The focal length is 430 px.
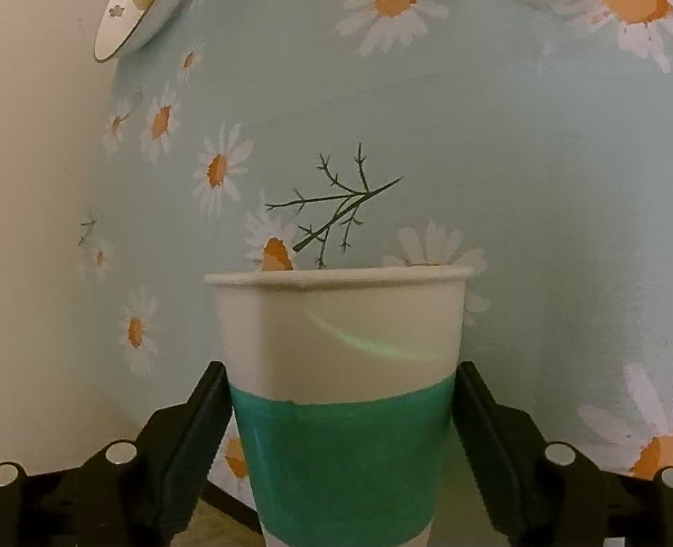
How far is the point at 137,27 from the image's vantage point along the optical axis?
28.3 centimetres

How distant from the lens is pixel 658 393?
0.092m

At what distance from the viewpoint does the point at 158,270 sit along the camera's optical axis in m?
0.261

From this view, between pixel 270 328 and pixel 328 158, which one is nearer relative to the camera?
pixel 270 328

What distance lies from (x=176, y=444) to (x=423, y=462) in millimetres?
59

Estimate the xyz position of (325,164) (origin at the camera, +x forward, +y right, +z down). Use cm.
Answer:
(17.8, -0.5, -4.7)

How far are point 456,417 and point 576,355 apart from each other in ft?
0.137

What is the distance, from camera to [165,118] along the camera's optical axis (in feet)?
0.924

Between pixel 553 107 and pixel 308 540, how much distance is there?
0.487 feet

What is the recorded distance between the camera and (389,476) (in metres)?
0.091

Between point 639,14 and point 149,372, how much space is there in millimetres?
320

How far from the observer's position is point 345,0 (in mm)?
182

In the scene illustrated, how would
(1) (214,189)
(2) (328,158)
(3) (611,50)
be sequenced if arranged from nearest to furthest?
(3) (611,50) → (2) (328,158) → (1) (214,189)

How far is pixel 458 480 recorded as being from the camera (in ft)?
0.419

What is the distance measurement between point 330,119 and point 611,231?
12.4 cm

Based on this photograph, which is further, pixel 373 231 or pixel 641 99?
pixel 373 231

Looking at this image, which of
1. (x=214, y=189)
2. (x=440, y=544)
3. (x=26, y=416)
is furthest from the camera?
(x=26, y=416)

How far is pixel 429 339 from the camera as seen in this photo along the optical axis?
0.090 metres

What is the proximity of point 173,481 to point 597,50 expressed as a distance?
0.557 feet

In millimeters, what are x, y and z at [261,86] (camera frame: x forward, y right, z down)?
(213, -41, -102)

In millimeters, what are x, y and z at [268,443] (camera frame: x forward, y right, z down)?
(93, -16, 40)

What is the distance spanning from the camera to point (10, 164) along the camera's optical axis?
497 millimetres

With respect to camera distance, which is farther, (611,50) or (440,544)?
(440,544)
